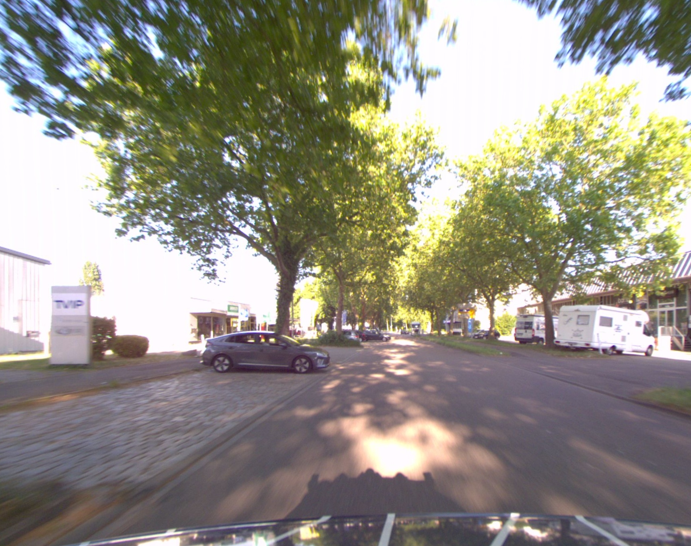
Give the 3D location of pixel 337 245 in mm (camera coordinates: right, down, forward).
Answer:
(-169, -868, 12848)

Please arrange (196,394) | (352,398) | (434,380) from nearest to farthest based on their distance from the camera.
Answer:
(352,398)
(196,394)
(434,380)

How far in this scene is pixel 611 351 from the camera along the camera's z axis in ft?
60.2

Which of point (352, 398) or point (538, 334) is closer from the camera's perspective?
point (352, 398)

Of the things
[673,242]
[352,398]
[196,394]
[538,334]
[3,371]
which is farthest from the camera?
[538,334]

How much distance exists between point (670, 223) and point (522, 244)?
8111 millimetres

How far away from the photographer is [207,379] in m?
11.9

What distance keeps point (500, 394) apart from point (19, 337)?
2271cm

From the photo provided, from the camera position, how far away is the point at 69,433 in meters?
5.91

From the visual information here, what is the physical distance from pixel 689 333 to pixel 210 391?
3586 cm

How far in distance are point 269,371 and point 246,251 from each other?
11.2 m

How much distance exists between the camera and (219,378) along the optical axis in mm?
12148

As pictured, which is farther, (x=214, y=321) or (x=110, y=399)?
(x=214, y=321)

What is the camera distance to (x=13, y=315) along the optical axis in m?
19.7

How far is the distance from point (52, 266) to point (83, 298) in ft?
39.0

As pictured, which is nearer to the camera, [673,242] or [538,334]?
[673,242]

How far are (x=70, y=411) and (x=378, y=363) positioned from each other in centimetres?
1155

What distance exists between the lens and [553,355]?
18093mm

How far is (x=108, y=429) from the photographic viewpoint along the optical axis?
617 centimetres

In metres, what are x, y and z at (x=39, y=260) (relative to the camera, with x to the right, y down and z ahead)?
(-15.48, -0.37, 21.38)

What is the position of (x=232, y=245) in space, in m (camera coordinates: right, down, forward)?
(-5.27, -1.19, 19.01)

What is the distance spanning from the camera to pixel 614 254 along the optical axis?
71.4 feet

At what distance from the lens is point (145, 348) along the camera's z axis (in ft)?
55.8
